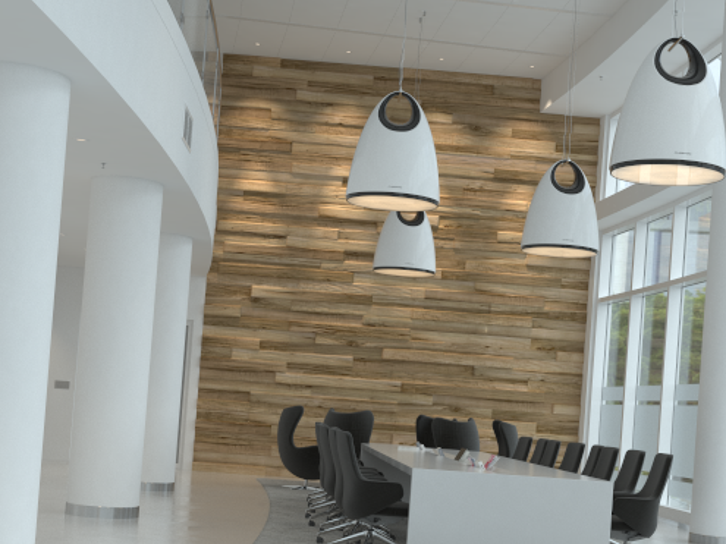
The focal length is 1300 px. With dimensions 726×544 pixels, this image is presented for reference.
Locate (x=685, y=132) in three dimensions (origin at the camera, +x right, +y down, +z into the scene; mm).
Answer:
(2353, -1008, 9578)

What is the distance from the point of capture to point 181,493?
1537 centimetres

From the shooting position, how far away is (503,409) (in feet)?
68.2

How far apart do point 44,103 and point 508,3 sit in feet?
34.8

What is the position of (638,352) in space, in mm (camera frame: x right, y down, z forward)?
(4060, 1191, 19067)

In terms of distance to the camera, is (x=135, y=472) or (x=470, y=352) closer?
(x=135, y=472)

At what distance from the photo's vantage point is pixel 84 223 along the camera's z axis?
15.5m

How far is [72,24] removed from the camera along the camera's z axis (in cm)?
754

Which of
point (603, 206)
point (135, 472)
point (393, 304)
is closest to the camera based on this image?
point (135, 472)

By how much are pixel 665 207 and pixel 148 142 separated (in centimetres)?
973

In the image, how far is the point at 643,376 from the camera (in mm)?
18771

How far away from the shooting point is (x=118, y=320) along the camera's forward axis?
11.8 m

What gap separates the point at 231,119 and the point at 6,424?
13.7 meters

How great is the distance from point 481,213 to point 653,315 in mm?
3701

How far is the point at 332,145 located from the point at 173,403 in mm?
6827

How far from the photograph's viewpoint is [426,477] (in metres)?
9.44

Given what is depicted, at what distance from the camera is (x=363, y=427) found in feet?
53.9

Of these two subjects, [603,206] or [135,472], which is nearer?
[135,472]

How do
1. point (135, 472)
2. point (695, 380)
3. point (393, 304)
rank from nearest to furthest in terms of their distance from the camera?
1. point (135, 472)
2. point (695, 380)
3. point (393, 304)

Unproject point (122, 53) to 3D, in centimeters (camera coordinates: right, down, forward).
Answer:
(-159, -143, 877)

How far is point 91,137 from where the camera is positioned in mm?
10251

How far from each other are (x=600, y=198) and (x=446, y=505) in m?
12.3
